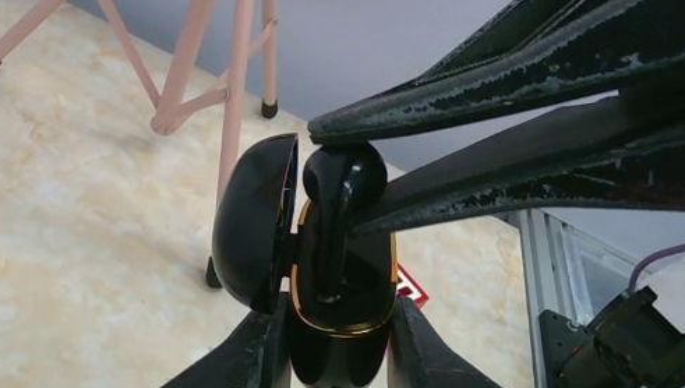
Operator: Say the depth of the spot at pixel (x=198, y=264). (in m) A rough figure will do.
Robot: 0.51 metres
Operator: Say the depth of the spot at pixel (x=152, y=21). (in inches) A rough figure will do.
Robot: 31 inches
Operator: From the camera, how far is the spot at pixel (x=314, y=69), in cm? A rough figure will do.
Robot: 79 centimetres
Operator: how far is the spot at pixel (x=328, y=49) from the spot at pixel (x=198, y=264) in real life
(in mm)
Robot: 366 millimetres
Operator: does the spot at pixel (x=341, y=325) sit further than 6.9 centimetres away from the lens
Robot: Yes
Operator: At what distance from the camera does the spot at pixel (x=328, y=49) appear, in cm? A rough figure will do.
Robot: 77 centimetres
